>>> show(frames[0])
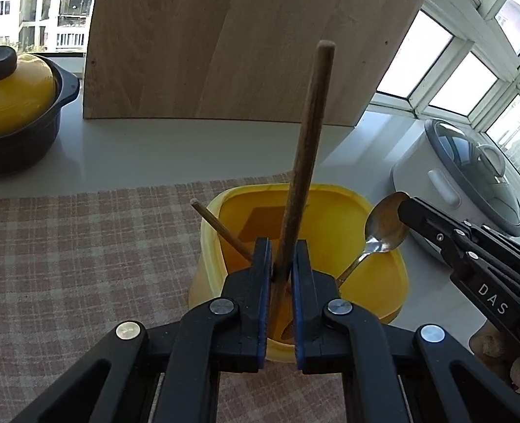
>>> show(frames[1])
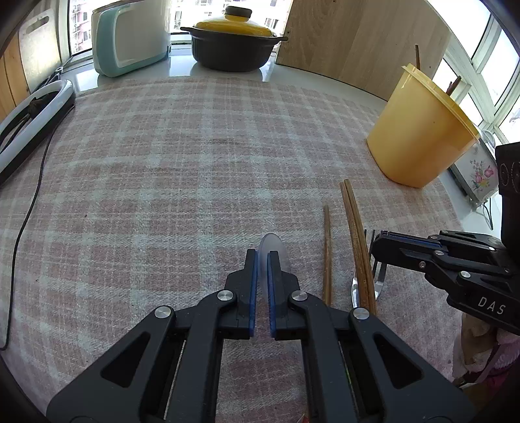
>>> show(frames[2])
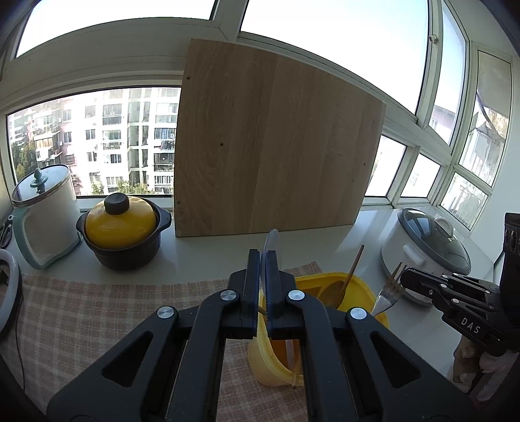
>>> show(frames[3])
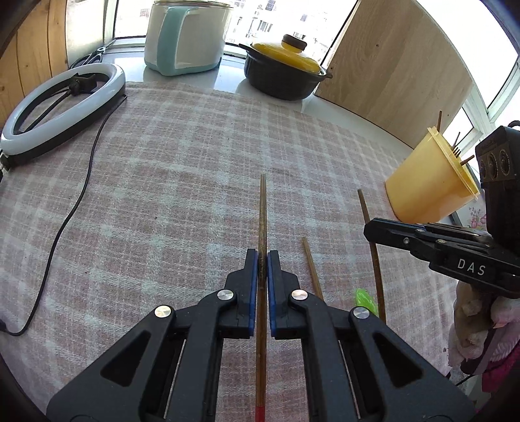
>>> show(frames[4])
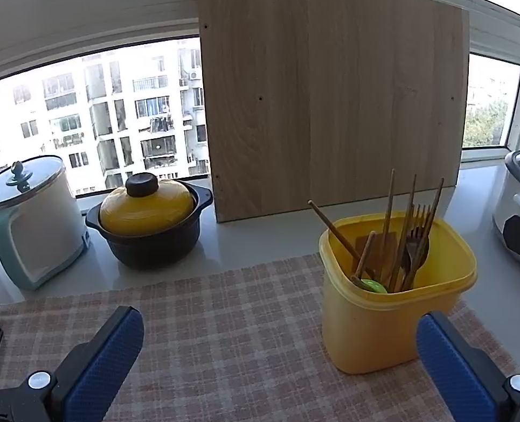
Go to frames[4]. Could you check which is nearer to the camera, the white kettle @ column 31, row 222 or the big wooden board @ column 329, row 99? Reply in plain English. The white kettle is the nearer one.
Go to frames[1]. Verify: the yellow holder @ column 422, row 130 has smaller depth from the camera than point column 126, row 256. No
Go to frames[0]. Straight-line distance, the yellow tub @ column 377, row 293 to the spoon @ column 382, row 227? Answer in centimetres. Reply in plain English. roughly 5.8 cm
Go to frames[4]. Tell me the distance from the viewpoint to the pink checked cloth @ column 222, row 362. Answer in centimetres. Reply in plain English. Somewhere near 34.2 cm.
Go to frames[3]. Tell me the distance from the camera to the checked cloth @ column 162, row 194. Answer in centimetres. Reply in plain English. Depth: 16.9 cm.
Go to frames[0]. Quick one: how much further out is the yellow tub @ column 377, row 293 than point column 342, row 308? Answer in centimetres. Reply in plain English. Estimated 14.5 cm.
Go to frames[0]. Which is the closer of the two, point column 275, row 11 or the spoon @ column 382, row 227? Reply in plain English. The spoon @ column 382, row 227 sits closer.
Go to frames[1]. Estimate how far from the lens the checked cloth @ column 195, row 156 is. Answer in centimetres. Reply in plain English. Roughly 17.2 cm from the viewpoint.
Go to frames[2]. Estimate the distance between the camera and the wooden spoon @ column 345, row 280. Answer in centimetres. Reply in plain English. It's about 22.1 cm away.
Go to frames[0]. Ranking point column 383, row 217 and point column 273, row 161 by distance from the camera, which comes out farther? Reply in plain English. The more distant is point column 273, row 161.
